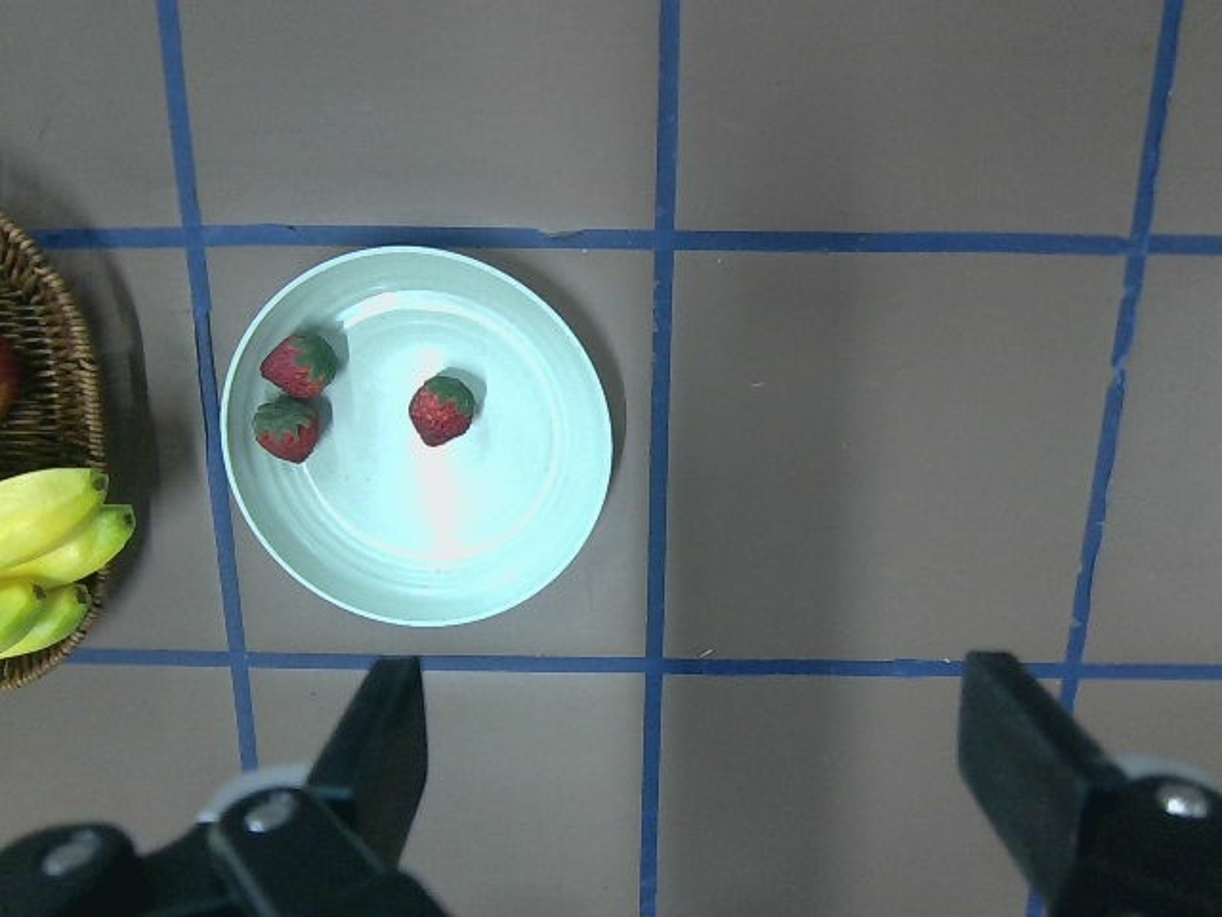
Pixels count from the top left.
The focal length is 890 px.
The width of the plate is 19.8 cm.
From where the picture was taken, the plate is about 48.2 cm away.
